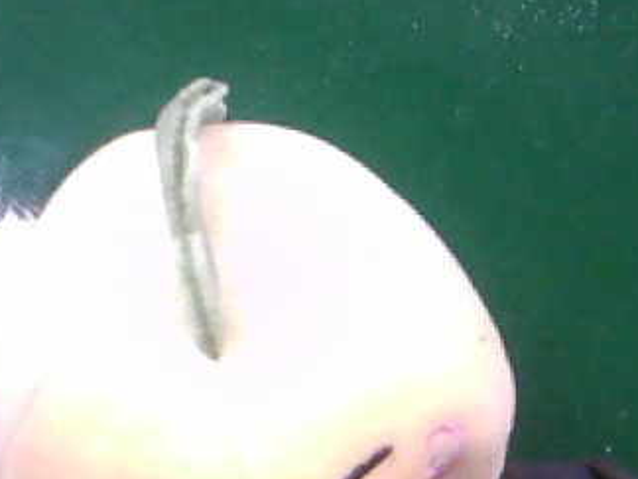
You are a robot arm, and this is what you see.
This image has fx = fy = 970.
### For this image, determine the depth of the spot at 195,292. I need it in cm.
13.5 centimetres

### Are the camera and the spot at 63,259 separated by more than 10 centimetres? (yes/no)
Yes

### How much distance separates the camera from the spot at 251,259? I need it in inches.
5.5 inches

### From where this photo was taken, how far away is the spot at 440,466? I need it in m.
0.139 metres

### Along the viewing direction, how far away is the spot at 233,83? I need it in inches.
8.9 inches

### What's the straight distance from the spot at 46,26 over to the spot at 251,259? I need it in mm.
124 millimetres

